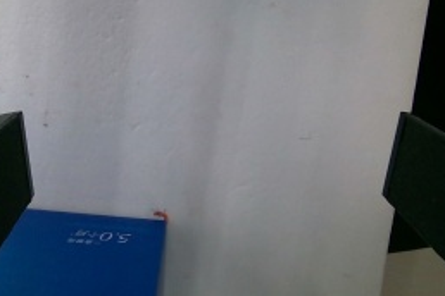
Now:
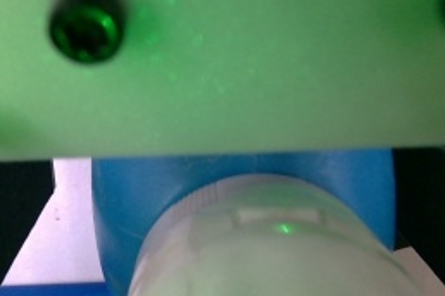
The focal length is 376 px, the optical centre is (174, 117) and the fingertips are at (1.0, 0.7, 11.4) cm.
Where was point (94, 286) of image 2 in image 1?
[76, 216]
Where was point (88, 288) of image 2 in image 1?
[70, 217]
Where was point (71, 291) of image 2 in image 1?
[47, 217]
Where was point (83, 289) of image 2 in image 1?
[63, 217]
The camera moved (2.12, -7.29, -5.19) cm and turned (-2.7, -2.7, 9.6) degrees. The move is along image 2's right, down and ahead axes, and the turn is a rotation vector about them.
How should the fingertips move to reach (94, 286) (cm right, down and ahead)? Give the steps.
Same point in image 1: (76, 216)
Lens distortion: small
Corrected for the turn = (76, 216) rotated by (2.7, 2.7, -9.6) degrees = (112, 210)
Shift in y = 210 - 286 = -76 px
Pixels from centre = 210 - 117 = 93 px
Depth = (focal length * move down - pixels from centre * move ahead) / shift = (376 * (-7.29) - 93 * (-5.19)) / (-76) = (-2741.04 - (-482.67)) / (-76) = -2258.37 / (-76) = 29.7 cm
Right of the camera ~ -6.4 cm
Down from the camera ~ 13.5 cm
From the fingertips = (right, down, depth) - fingertips = (-6.4, 13.5, 29.7) - (1.0, 0.7, 11.4) = (-7.4, 12.8, 18.3) cm
Between the fingers? no
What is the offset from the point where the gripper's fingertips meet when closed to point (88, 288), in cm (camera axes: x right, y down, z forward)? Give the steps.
Same point in image 1: (70, 217)
Lens distortion: small
Corrected for the turn = (70, 217) rotated by (2.7, 2.7, -9.6) degrees = (106, 211)
Shift in y = 211 - 288 = -77 px
Pixels from centre = 211 - 117 = 94 px
Depth = (focal length * move down - pixels from centre * move ahead) / shift = (376 * (-7.29) - 94 * (-5.19)) / (-77) = (-2741.04 - (-487.86)) / (-77) = -2253.18 / (-77) = 29.3 cm
Right of the camera = (x - centre x) * depth / focal length = (88 - 174) * 29.3 / 376 = -6.7 cm
Down from the camera = (y - centre y) * depth / focal length = (288 - 117) * 29.3 / 376 = 13.3 cm
From the fingertips = (right, down, depth) - fingertips = (-6.7, 13.3, 29.3) - (1.0, 0.7, 11.4) = (-7.7, 12.6, 17.9) cm
Between the fingers? no
